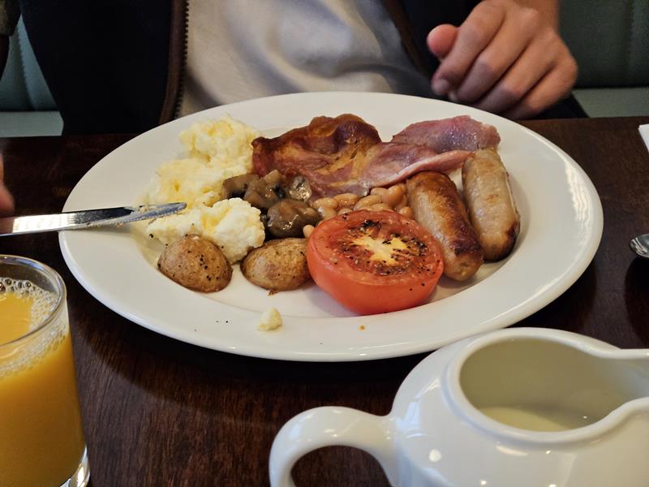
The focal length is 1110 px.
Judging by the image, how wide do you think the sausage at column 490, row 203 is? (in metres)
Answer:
About 0.027 metres, judging by the image.
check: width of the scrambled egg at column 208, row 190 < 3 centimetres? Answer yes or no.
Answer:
no
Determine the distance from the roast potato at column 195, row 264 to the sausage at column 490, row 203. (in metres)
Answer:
Best guess: 0.171 metres.
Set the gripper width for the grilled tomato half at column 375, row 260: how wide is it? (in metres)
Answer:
Something like 0.072 metres.
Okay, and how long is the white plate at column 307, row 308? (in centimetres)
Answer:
Looks like 28.8 centimetres.
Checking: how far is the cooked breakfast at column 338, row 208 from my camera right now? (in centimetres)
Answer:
Somewhere near 68.5 centimetres.
